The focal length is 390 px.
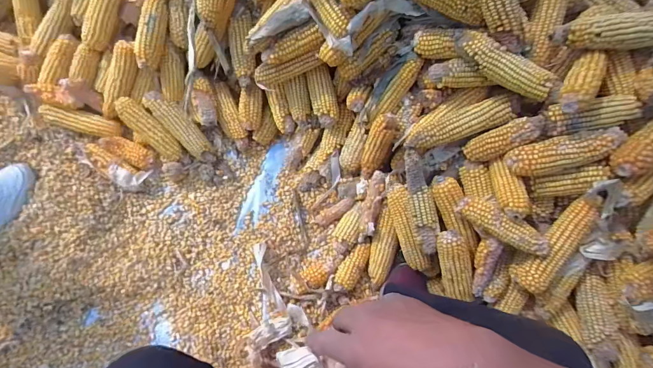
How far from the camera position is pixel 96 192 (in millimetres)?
817

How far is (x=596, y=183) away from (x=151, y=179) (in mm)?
833

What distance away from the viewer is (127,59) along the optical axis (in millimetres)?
769

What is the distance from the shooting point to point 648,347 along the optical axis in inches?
24.19

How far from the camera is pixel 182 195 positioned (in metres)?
0.855

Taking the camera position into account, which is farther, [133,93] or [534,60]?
[133,93]

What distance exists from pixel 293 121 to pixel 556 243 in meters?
0.529

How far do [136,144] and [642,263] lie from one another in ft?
3.033

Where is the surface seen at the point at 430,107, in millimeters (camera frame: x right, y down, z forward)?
(185, -136, 689)

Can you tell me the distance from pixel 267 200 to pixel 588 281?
2.006 ft

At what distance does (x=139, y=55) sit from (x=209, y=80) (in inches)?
5.50

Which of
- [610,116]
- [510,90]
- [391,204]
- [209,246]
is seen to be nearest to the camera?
[610,116]

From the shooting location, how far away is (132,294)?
0.793 m

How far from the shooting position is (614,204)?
1.851 ft

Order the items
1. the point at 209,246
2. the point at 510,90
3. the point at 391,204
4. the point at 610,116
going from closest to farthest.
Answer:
1. the point at 610,116
2. the point at 510,90
3. the point at 391,204
4. the point at 209,246

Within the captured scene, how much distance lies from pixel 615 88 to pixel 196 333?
83.1cm

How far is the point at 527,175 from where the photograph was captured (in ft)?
1.886

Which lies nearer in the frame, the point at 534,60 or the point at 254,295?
the point at 534,60

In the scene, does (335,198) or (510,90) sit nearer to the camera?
(510,90)

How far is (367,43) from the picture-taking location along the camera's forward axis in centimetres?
68.0

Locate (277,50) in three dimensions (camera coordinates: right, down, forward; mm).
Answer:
(-89, -240, 697)

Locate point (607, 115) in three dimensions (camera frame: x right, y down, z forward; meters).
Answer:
(0.392, -0.095, 0.541)

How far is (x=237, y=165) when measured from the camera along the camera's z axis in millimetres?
876
